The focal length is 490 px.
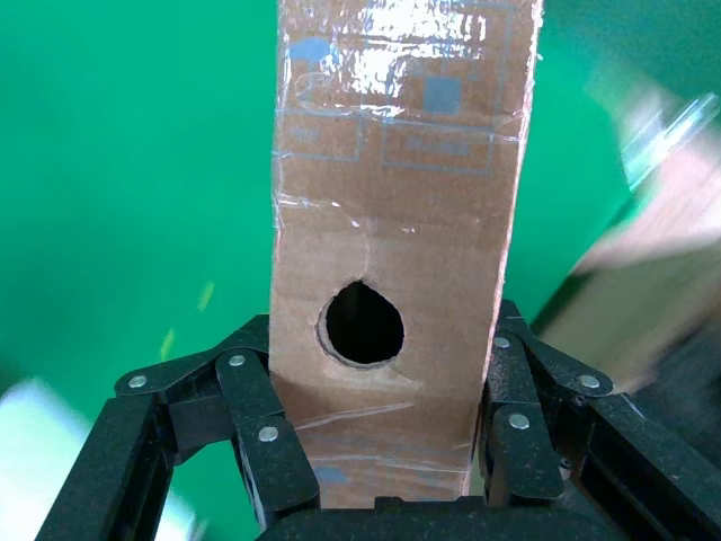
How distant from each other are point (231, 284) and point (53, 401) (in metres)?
0.238

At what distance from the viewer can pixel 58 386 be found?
52.9 cm

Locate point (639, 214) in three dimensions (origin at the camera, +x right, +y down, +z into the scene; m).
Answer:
(0.259, -0.052, 0.448)

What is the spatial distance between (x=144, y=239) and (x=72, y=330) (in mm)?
127

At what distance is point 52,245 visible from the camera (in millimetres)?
525

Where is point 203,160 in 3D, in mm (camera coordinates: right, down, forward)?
(-160, -112, 506)

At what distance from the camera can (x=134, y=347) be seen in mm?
516

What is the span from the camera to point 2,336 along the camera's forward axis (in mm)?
536

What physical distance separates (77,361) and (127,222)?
158 mm

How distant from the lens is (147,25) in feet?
1.676

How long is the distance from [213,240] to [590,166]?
14.86 inches

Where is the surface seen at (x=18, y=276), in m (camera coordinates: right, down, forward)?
(-0.366, 0.007, 0.531)

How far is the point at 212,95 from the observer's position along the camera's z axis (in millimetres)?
504

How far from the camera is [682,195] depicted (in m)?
0.443

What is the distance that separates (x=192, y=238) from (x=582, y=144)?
0.396 meters

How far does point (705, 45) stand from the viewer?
0.447 m

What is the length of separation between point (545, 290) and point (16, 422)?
57.7cm

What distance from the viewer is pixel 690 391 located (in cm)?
41.7
